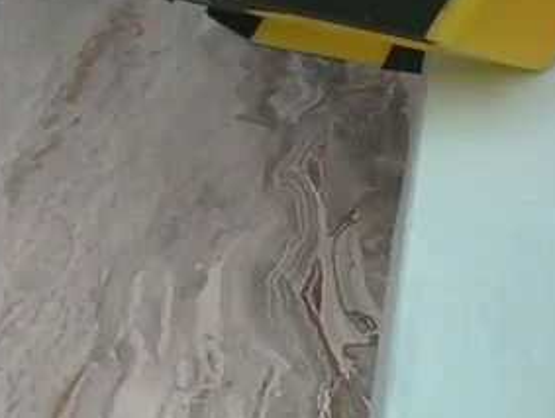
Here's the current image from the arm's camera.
viewer distance to pixel x=189, y=291 - 24.7 cm
pixel x=452, y=228 or pixel x=355, y=114 farther away - pixel x=355, y=114
range delta pixel x=71, y=383 minus pixel x=434, y=67 - 6.6 cm
pixel x=448, y=132 depth - 14.7 cm
